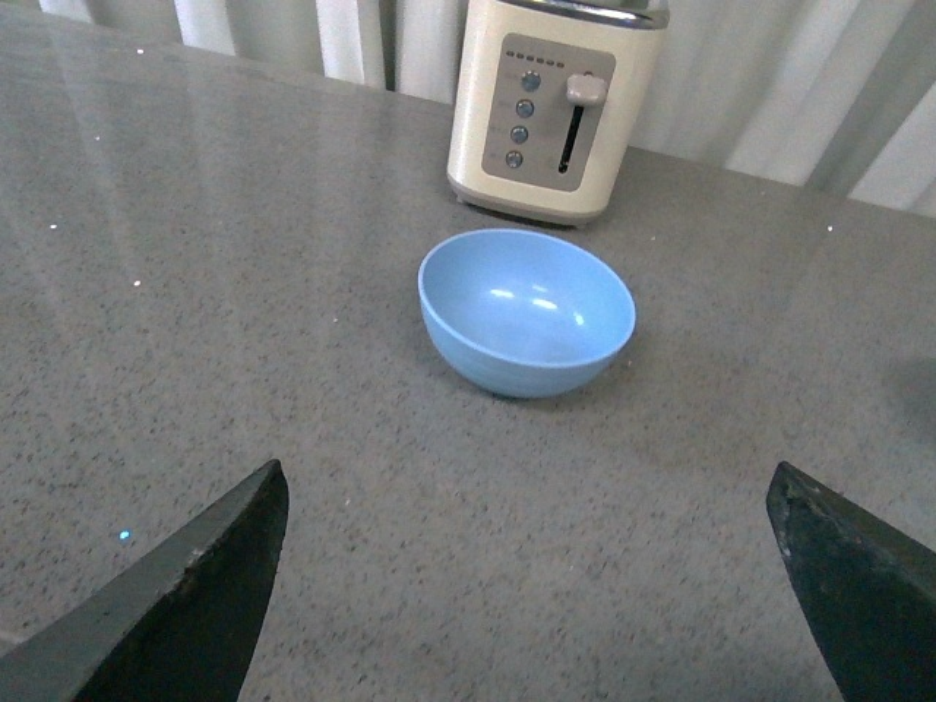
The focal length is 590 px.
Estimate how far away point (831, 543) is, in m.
0.084
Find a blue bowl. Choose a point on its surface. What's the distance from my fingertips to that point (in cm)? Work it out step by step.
Where the fingertips would meet: at (518, 482), depth ≈ 10.2 cm
Blue bowl: at (528, 315), depth ≈ 42.6 cm
Forward = object depth - fingertip depth = 42.6 - 10.2 = 32.4 cm
Right of the fingertips ≈ 3.6 cm
Down from the fingertips ≈ -5.4 cm
Total distance = sqrt(forward^2 + right^2 + down^2) = sqrt(32.4^2 + 3.6^2 + (-5.4)^2) = 33.0 cm
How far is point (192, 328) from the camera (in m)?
0.384
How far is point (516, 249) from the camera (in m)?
0.421
